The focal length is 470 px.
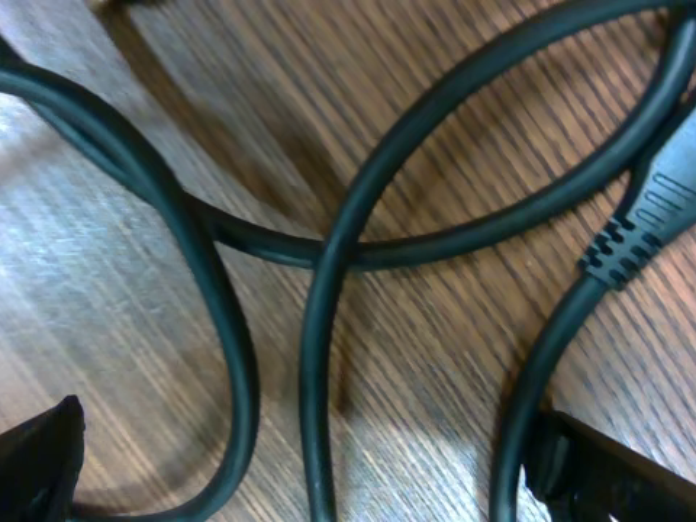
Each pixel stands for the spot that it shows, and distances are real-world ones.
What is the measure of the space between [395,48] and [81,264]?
82 mm

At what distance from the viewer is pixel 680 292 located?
9.2cm

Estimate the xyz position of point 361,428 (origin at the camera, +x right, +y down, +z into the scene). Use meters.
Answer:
(0.003, 0.037, 0.104)

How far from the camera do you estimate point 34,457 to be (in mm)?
74

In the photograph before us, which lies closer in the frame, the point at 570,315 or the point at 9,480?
the point at 9,480

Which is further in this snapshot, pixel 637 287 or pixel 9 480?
pixel 637 287

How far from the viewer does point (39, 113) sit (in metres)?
0.10

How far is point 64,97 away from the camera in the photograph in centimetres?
8.0

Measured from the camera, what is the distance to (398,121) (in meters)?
0.09

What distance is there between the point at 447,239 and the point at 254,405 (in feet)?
0.17

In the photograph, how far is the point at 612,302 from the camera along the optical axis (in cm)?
9.4

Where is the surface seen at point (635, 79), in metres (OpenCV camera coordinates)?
(0.050, -0.032, 0.086)

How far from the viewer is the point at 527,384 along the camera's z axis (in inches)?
3.78

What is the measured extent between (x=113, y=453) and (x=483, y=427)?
0.09 meters

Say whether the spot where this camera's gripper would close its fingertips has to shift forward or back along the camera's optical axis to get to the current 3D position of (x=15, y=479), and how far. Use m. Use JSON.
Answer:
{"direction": "back", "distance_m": 0.025}

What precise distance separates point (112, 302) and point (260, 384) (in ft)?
0.13

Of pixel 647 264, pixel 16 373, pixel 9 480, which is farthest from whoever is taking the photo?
pixel 16 373

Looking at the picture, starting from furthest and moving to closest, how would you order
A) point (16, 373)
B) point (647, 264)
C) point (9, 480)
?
point (16, 373), point (647, 264), point (9, 480)

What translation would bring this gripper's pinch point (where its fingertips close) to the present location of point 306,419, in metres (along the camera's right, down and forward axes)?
(-0.001, -0.001, 0.004)

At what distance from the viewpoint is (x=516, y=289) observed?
0.311 feet

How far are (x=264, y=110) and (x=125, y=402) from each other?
0.08 meters

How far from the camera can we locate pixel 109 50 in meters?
0.09

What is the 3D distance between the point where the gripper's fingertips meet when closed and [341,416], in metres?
0.01

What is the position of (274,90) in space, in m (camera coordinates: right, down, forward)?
(-0.015, -0.034, 0.092)

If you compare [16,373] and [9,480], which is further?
[16,373]

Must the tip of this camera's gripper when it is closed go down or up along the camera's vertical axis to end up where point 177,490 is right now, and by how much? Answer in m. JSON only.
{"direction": "down", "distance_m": 0.022}

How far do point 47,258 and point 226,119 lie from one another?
0.06 meters
